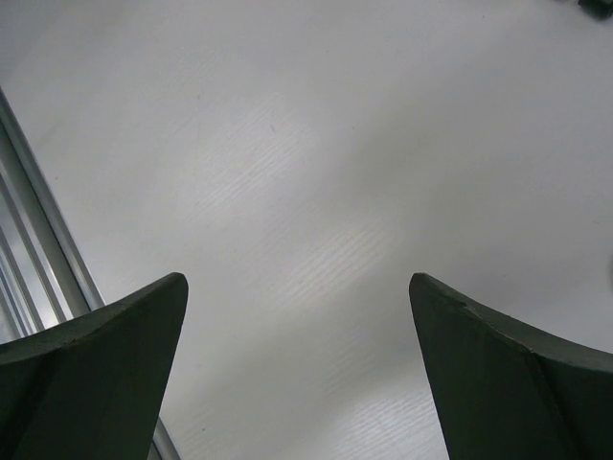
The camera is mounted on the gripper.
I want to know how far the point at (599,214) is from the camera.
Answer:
248 mm
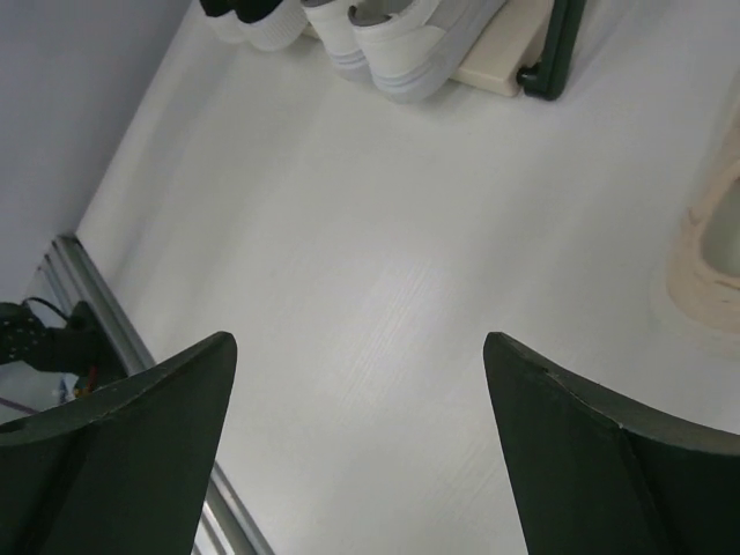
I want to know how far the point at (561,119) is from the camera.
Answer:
347 mm
